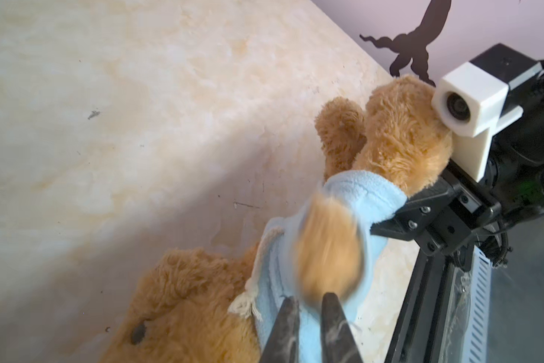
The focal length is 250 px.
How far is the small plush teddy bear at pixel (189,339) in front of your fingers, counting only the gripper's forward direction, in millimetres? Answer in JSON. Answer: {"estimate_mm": 25}
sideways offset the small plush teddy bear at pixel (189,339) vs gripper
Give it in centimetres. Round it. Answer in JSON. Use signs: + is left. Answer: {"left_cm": 7}
